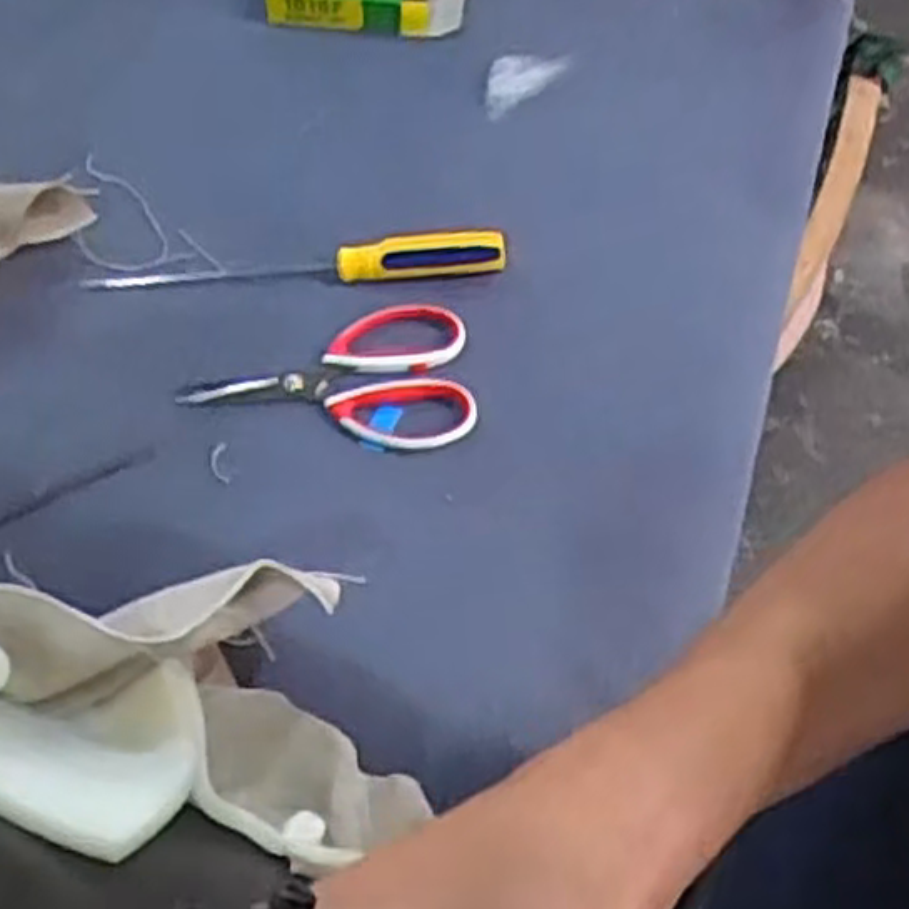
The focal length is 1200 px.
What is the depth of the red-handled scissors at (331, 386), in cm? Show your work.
Opposite edges: (177, 392), (466, 348)
Physical span parallel to the image plane ≈ 19.2 cm
Apparent span = √((466 − 177)² + (392 − 348)²) = 292 px
Distance = focal length × physical span / apparent span = 1200 × 19.2 / 292 = 78.9 cm
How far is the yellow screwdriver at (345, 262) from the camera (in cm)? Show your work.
Opposite edges: (82, 283), (506, 249)
Physical span parallel to the image plane ≈ 29.1 cm
Apparent span = √((506 − 82)² + (283 − 249)²) = 425 px
Distance = focal length × physical span / apparent span = 1200 × 29.1 / 425 = 82.2 cm
